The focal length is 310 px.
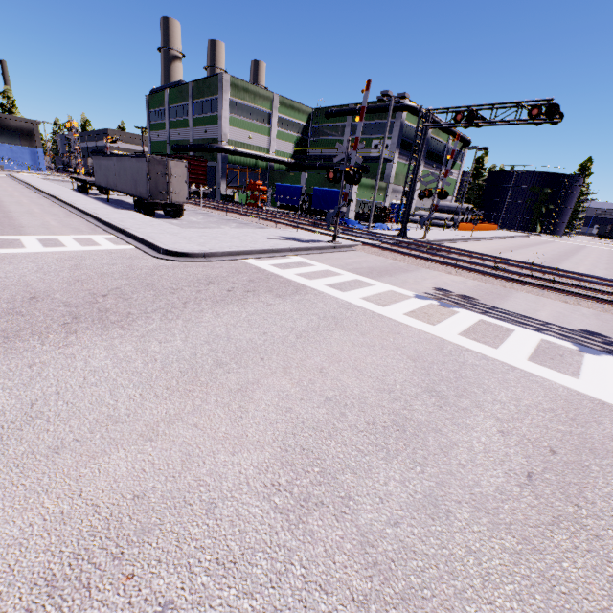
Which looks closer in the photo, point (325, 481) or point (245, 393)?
point (325, 481)

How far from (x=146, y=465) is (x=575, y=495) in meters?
4.47

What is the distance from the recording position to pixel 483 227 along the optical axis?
47.9 meters

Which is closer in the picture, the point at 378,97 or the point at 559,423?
the point at 559,423

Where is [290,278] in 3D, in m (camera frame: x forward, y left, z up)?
(10.12, 0.52, 0.93)

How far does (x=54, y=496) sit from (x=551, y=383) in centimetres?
715

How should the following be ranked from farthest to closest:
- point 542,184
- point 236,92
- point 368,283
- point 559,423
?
point 542,184 > point 236,92 > point 368,283 > point 559,423

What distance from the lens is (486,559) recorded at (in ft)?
8.39

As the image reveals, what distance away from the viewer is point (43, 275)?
7707 mm

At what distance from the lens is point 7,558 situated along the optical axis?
86.3 inches

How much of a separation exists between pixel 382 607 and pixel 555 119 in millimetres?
23187

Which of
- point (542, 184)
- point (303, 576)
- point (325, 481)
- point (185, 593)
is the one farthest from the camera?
point (542, 184)

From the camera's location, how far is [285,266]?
11570 mm

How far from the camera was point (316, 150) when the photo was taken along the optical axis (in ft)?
162

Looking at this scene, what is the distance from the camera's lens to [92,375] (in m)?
4.22

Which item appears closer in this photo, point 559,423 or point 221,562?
point 221,562

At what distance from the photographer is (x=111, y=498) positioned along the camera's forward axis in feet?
8.79

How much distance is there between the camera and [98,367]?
4414 mm

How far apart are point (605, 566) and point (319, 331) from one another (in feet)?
15.6

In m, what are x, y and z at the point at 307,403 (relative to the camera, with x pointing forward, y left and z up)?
(4.19, -0.02, -1.33)

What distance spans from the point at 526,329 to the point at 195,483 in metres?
8.65

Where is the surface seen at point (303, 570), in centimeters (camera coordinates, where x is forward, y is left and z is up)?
(233, 3, -201)

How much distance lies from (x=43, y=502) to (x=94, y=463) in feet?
1.46
